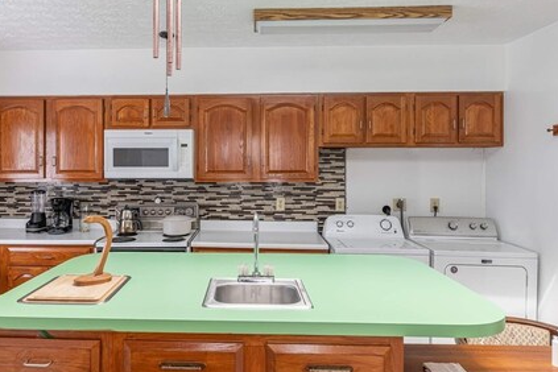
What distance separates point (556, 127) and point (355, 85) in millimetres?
1314

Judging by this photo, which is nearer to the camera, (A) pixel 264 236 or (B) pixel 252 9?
(B) pixel 252 9

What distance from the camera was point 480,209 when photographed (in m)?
3.85

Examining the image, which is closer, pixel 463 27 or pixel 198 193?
pixel 463 27

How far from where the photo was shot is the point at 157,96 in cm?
337

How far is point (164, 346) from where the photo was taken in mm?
1394

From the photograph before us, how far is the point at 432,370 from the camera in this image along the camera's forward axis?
1595 mm

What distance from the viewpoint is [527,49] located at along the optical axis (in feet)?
10.7

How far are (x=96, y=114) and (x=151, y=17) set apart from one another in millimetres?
1077

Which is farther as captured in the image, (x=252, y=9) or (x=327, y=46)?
(x=327, y=46)

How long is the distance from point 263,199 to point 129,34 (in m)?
1.70

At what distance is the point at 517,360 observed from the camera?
5.58 feet

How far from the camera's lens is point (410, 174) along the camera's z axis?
3.82m

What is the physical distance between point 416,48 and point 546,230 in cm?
157

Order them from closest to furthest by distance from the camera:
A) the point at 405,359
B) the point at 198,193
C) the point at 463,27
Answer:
the point at 405,359
the point at 463,27
the point at 198,193

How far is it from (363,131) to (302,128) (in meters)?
0.47

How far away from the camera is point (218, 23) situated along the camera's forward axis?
277cm

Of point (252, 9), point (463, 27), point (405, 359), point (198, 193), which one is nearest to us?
point (405, 359)

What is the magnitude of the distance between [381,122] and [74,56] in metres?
2.53

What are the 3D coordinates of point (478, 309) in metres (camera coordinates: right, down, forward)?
(0.65, 0.40, 1.55)

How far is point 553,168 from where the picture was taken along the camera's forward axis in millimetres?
2999

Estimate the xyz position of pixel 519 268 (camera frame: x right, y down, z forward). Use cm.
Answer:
(159, 54, 317)

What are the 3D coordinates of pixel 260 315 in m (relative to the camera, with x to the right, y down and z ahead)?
(-0.07, 0.41, 1.41)
